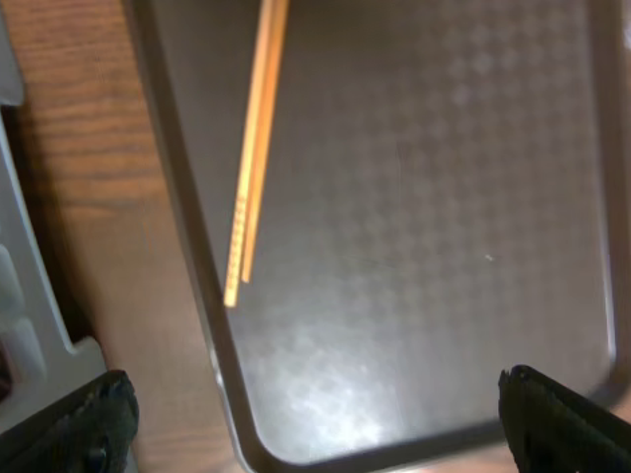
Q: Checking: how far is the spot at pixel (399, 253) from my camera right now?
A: about 0.299 m
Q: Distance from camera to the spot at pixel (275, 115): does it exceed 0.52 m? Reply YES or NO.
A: NO
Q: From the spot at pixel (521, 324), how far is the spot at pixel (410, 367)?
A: about 0.087 m
